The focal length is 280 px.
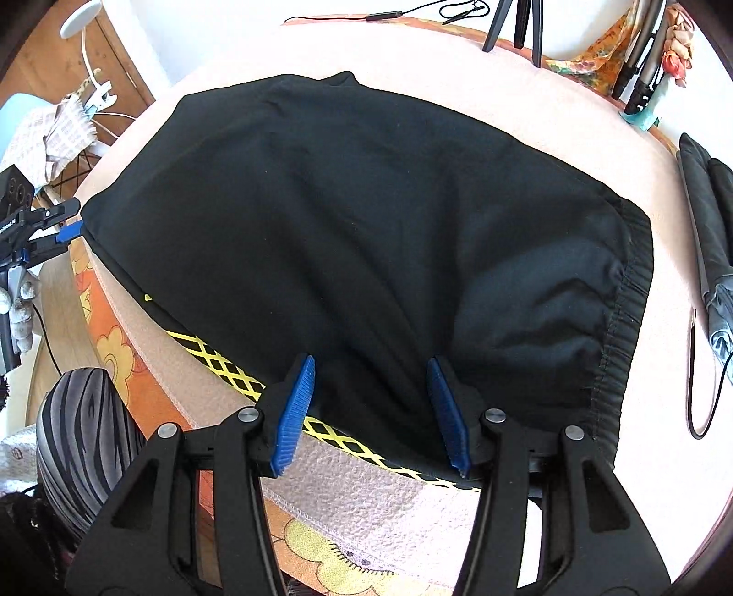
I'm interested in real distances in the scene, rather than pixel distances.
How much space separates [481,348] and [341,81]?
9.40 inches

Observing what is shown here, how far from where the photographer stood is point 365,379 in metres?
0.12

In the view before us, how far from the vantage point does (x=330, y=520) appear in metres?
0.10

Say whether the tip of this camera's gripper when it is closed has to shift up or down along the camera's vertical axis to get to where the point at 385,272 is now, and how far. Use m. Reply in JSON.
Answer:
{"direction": "up", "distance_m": 0.045}

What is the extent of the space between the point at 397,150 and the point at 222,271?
0.13 metres

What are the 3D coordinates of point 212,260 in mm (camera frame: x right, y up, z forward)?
(-92, 17, 146)

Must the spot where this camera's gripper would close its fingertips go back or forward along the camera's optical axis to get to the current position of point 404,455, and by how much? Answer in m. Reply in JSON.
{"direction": "back", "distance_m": 0.023}

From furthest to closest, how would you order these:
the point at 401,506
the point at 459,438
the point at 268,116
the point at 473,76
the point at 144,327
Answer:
the point at 473,76
the point at 268,116
the point at 144,327
the point at 401,506
the point at 459,438

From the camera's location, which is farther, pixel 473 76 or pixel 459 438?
pixel 473 76

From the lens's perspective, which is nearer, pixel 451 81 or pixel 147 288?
pixel 147 288

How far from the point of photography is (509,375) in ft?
0.37

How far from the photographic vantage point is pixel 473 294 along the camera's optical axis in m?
0.12

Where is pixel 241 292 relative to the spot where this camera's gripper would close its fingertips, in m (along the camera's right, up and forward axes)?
(-0.069, 0.036, 0.009)

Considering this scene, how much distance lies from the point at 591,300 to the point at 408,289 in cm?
10.2

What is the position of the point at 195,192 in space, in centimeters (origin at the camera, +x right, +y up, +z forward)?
(-12.6, 7.1, 16.7)

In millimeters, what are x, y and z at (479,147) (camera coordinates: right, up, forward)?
(73, 94, 159)

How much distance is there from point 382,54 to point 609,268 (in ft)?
1.00

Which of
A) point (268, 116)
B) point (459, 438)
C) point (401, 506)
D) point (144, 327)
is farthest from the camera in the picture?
point (268, 116)

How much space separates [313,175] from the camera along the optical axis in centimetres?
15.9

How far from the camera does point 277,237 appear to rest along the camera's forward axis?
14.6 centimetres

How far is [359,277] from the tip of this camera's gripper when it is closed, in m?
0.04

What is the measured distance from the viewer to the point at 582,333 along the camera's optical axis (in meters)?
0.11

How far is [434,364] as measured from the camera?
10.4 centimetres

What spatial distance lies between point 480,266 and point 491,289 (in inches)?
0.49

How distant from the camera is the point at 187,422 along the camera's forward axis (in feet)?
0.38

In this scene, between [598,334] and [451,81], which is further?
[451,81]

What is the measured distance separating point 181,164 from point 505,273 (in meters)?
0.25
